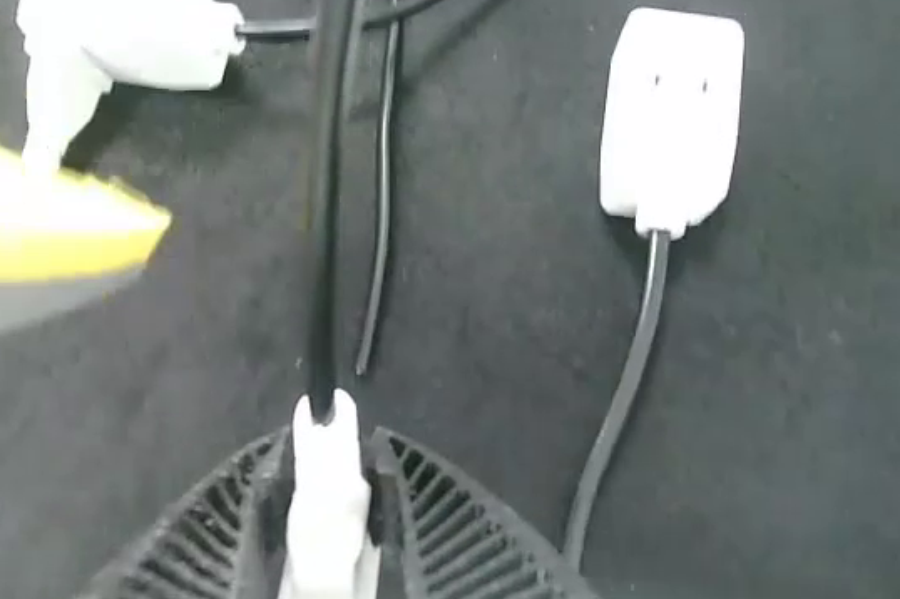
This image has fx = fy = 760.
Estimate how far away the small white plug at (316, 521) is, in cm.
11.5
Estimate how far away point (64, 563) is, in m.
0.187
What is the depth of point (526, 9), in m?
0.219
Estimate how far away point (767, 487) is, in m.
0.183
